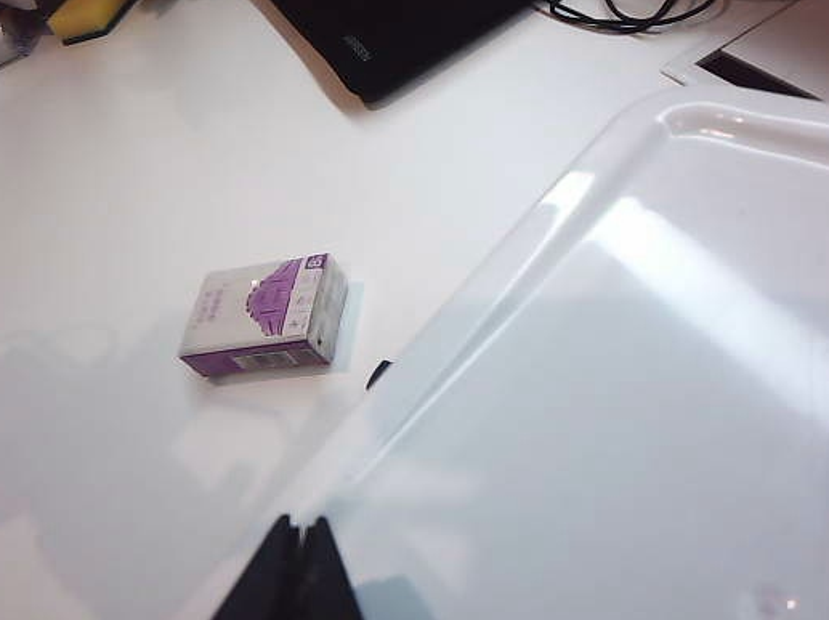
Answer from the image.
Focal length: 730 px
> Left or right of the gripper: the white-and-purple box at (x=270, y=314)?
Left.
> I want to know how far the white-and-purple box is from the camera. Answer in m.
0.351 meters.
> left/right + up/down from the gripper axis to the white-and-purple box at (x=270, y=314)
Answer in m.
0.045 meters to the left, then 0.123 meters down.
